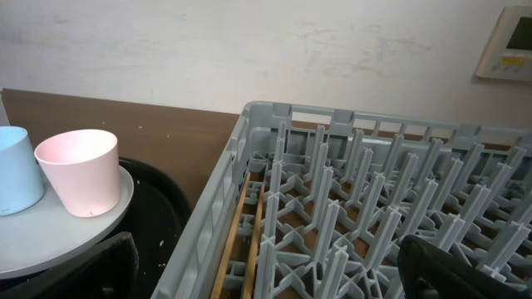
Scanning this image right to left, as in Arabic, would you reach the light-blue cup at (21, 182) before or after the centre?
after
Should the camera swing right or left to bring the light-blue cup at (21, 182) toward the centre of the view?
left
